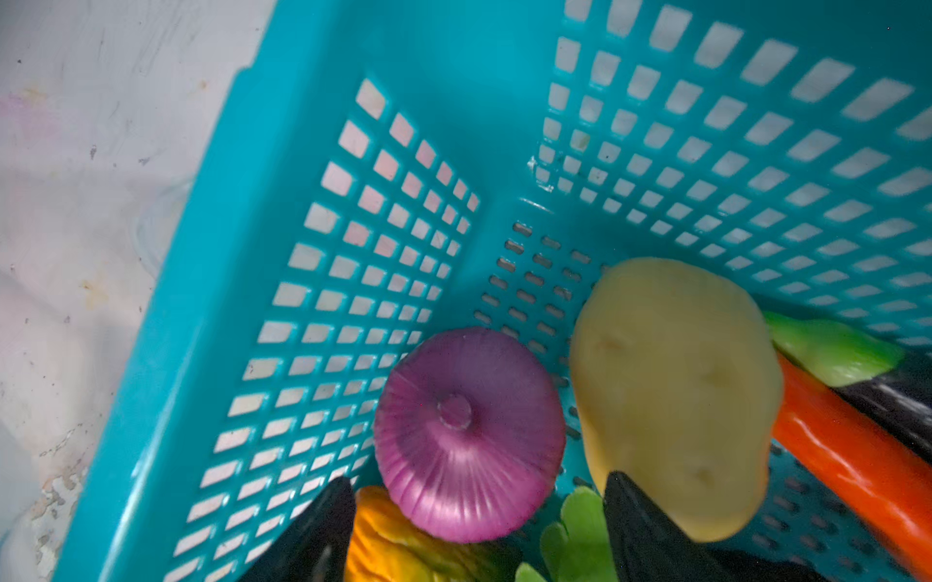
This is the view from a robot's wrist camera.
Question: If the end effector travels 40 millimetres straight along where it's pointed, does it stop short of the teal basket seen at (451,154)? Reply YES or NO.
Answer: YES

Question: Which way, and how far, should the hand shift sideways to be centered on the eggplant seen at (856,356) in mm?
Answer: For the eggplant seen at (856,356): 140 millimetres to the right.

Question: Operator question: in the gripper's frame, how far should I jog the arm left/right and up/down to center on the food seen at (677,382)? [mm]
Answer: To center the food seen at (677,382) on the tool axis, the gripper moves 62 millimetres to the right and 24 millimetres up.

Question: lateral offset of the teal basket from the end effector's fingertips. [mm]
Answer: 6 millimetres to the left to line up with the teal basket.

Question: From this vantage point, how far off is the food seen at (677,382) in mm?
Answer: Roughly 98 millimetres from the viewpoint.

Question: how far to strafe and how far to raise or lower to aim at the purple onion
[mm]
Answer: 0 millimetres to the right and 5 millimetres up, then it's aligned.

